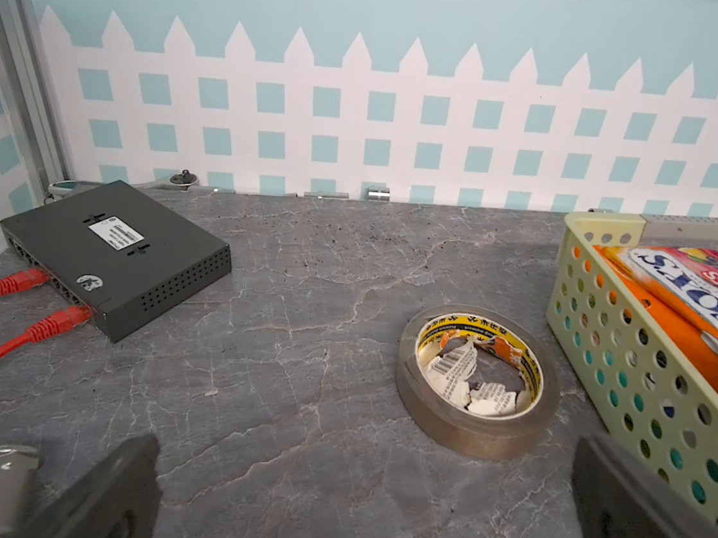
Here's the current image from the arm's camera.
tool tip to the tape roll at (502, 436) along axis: 9.5 cm
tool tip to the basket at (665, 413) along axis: 8.9 cm
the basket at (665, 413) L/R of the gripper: right
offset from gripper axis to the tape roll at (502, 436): right by 7.6 cm, then down by 11.3 cm
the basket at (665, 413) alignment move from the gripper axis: right by 15.2 cm, then down by 9.0 cm
